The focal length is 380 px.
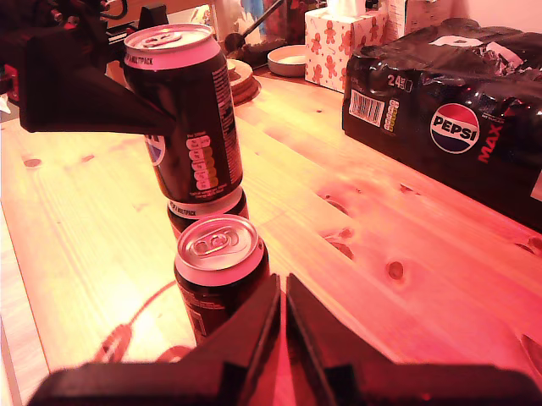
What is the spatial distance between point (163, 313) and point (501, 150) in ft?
1.226

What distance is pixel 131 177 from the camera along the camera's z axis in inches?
21.10

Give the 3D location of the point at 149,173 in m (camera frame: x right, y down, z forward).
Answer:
(-0.179, -0.044, 0.539)

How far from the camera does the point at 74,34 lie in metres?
0.245

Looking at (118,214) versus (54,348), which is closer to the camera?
(54,348)

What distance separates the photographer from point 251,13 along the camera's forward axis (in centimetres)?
86.1

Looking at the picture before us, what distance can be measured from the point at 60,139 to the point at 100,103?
0.487m

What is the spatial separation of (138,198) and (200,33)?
30.8cm

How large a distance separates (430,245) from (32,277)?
16.26 inches

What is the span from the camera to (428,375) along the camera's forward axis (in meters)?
0.055

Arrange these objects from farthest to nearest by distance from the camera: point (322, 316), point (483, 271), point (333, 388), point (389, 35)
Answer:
point (389, 35), point (483, 271), point (322, 316), point (333, 388)

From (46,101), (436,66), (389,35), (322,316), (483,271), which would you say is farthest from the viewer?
(389,35)

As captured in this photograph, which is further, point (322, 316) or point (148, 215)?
point (148, 215)

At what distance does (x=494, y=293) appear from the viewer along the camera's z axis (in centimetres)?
34.5

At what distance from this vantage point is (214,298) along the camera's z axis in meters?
0.243

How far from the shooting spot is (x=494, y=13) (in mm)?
610

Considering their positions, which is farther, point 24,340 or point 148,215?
point 148,215

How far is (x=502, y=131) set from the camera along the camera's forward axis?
1.287 feet

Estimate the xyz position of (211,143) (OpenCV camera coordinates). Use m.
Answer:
(-0.043, -0.041, 0.253)

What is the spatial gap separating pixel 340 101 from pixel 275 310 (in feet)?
2.038

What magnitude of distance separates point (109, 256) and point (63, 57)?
0.254 meters

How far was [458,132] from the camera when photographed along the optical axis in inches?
17.02

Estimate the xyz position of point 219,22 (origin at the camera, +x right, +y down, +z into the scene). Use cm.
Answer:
(-13.2, -42.3, 89.0)
